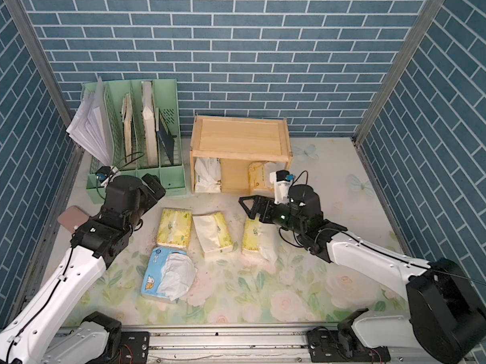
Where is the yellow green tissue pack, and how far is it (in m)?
(173, 229), 0.919 m
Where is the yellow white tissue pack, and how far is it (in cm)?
(213, 234), 91.0 cm
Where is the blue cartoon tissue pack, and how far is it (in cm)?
(169, 274), 81.1 cm
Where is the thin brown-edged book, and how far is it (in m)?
(127, 106), 1.031 m
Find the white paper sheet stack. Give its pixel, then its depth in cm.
(92, 126), 90.3 cm
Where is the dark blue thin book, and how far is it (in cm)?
(167, 141), 104.4 cm
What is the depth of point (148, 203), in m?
0.696
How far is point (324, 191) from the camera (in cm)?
107.3
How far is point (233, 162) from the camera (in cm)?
110.7
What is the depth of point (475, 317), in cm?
44.2
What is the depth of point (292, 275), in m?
0.880
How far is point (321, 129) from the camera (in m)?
1.243
